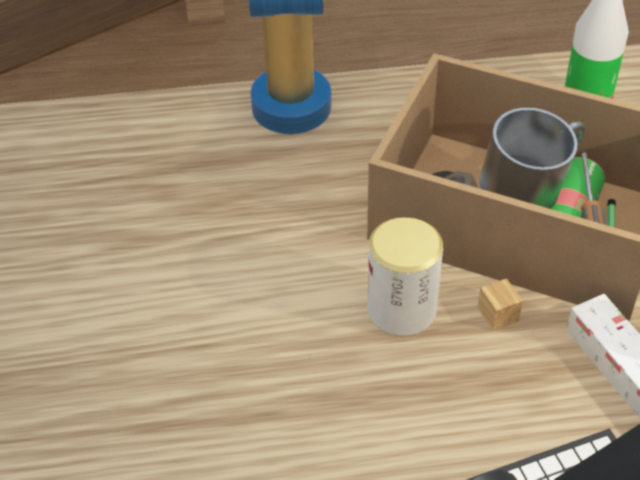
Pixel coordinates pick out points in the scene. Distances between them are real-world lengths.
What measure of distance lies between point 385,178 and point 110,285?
0.324m

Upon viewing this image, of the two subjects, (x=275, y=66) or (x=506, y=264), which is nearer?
(x=506, y=264)

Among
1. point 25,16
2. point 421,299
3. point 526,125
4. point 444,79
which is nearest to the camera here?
point 421,299

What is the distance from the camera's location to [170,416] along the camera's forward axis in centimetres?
110.0

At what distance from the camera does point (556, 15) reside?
2583 mm

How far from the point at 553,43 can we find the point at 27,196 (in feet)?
5.048

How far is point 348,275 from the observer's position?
1.220 m

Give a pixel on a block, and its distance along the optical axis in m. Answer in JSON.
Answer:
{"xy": [499, 304], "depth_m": 1.144}

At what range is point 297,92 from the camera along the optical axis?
1352mm

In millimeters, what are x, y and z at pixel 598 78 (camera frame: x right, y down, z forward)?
(327, -190, 1301)

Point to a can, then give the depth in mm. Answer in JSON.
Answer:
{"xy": [404, 276], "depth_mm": 1087}

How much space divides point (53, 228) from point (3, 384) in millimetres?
218

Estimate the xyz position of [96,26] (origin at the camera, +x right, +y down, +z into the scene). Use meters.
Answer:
(-0.520, -0.496, 2.573)

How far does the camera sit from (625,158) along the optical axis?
1.269 m

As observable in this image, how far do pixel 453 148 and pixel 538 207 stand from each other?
9.88 inches

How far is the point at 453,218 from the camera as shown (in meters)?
1.173

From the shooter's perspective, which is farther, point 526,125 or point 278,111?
point 278,111

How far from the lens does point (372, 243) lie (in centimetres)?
110.4

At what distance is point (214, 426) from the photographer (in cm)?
109.2
